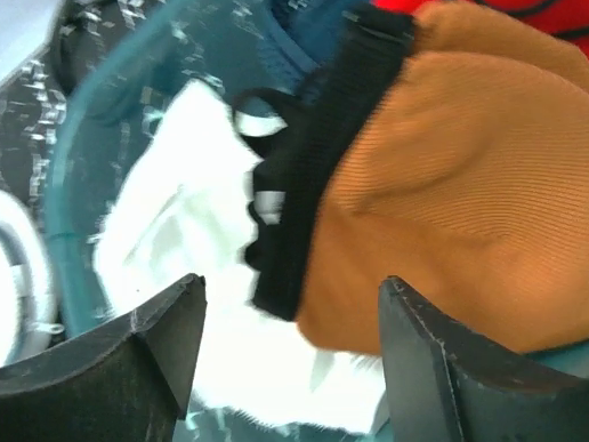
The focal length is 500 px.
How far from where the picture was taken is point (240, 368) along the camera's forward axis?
23.7 cm

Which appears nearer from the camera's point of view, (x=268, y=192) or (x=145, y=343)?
(x=145, y=343)

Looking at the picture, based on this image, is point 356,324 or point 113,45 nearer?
point 356,324

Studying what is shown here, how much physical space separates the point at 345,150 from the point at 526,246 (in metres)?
0.081

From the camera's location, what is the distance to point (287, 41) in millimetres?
244

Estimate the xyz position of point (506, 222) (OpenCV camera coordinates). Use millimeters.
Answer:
(77, 0, 177)

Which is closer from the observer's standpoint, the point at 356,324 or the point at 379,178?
the point at 379,178

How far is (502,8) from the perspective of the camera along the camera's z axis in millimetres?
164

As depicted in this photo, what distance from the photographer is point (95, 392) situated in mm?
74

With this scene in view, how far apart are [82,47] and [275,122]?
0.278 m

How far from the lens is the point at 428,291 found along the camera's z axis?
0.191 metres

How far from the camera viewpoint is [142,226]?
0.247 m

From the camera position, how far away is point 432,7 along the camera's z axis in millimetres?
134

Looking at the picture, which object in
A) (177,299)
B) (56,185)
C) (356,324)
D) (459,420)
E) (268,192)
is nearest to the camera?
(459,420)

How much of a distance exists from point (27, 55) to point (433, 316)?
0.499 meters

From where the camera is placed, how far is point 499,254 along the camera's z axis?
0.609 ft

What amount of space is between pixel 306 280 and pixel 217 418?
17.4cm

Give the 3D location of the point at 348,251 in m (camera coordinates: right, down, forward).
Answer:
(0.020, 0.011, 0.179)

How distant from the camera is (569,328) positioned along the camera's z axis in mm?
189

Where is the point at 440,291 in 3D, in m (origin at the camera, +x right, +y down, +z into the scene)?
(0.057, 0.028, 0.191)

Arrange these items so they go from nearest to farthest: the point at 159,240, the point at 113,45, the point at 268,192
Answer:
the point at 268,192 < the point at 159,240 < the point at 113,45

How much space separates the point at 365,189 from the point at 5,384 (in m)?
0.119

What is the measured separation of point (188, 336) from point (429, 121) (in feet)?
0.302
